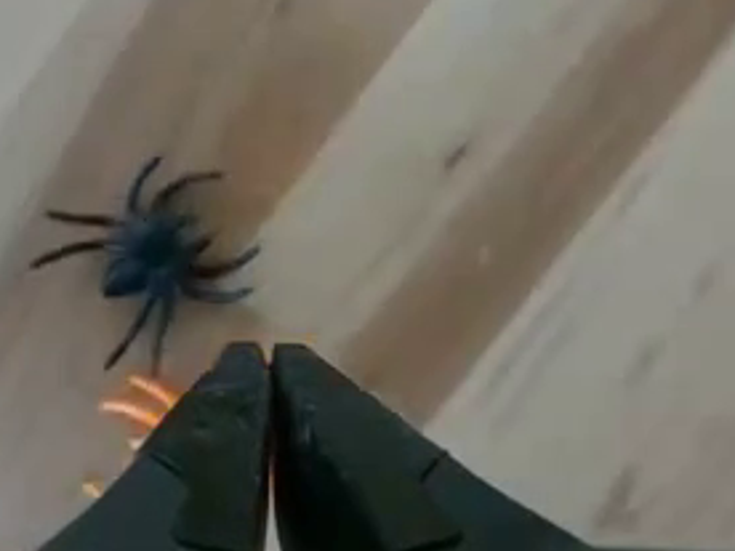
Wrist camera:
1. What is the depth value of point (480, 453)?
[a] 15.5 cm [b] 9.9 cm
a
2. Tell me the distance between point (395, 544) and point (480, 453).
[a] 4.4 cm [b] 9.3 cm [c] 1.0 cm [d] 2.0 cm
b
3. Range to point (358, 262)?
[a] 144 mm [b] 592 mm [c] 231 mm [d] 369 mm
a
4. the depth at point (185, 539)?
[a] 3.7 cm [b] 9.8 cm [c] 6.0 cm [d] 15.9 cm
c
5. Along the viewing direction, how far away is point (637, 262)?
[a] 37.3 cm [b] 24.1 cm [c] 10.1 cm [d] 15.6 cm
d
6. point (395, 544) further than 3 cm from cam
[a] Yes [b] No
a
